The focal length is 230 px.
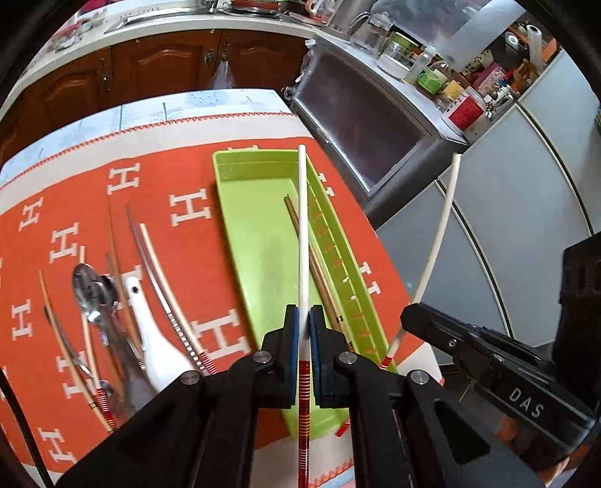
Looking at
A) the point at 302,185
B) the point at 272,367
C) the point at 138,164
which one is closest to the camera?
the point at 272,367

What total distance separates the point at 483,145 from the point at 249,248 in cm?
57.1

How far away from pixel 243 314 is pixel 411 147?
1.984 ft

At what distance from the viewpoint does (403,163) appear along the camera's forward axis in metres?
0.575

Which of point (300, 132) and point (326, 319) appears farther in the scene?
point (300, 132)

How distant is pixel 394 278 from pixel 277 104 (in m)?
0.397

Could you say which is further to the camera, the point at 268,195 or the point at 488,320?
the point at 488,320

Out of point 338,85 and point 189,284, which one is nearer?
point 189,284

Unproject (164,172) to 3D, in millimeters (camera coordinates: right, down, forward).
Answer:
(-175, -108, 250)

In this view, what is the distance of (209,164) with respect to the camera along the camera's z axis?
0.279 m

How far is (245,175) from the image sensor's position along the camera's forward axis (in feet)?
0.910

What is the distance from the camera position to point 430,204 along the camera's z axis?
566mm

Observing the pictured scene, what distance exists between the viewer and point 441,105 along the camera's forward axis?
1.831 ft

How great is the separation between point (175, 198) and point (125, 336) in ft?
0.542

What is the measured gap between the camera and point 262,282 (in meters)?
0.239

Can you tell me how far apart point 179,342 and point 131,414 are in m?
0.092

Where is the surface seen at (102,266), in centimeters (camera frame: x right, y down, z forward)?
(-20.9, 1.2, 18.0)

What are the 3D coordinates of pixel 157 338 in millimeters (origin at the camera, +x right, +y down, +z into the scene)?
(-130, 76, 173)

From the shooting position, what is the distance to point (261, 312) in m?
0.225

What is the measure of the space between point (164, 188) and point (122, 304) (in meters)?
0.146

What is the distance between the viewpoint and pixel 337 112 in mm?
703

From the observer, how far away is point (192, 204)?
0.812 feet

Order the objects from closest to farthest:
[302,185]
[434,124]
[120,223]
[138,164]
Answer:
[302,185], [120,223], [138,164], [434,124]
